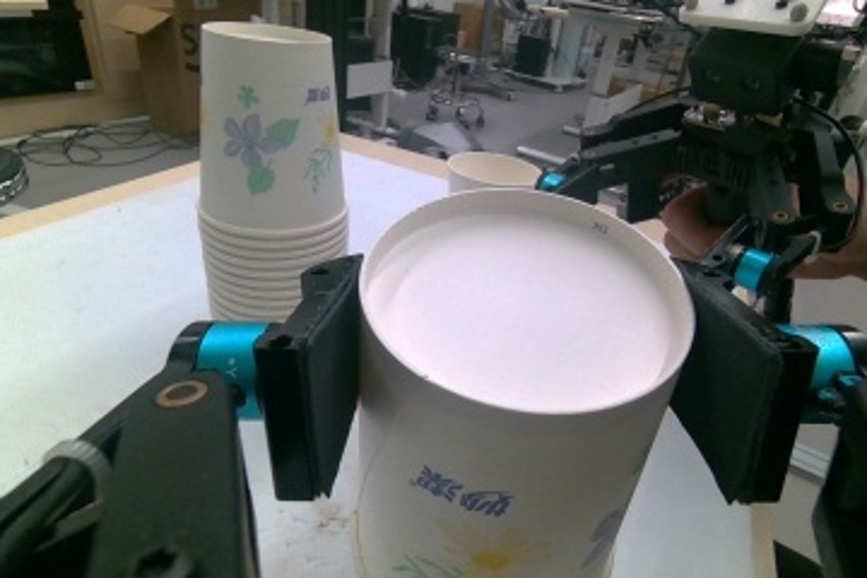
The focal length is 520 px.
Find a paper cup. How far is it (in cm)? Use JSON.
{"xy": [268, 111], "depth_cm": 21.4}
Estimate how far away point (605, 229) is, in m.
0.098
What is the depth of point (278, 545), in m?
0.210
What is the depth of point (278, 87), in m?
0.212
